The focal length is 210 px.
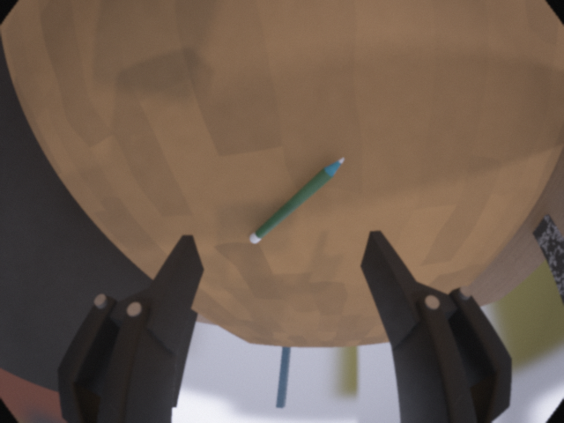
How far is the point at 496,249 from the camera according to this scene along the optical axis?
0.512 ft

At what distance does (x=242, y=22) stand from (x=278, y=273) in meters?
0.206

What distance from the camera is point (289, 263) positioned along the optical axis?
0.193 metres

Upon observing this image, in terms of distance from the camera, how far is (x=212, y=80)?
83 mm

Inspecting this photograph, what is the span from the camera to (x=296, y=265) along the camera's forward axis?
0.194m

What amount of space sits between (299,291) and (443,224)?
0.173 metres

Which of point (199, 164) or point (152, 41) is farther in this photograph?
point (199, 164)

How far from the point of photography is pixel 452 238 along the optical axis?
14.8cm

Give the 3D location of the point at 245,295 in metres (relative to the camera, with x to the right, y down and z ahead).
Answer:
(-0.050, 0.114, 0.267)

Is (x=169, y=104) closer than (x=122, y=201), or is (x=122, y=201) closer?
(x=169, y=104)

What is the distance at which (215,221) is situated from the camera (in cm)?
15.8

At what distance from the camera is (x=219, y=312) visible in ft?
1.164

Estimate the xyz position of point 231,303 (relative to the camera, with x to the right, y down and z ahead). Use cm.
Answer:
(-8.0, 14.5, 30.2)

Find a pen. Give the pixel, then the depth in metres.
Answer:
[296, 200], 0.125 metres

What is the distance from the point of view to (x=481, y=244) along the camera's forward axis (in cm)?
15.1

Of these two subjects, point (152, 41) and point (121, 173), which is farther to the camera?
point (121, 173)

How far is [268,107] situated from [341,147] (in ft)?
0.141

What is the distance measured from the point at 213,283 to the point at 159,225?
11.4 cm
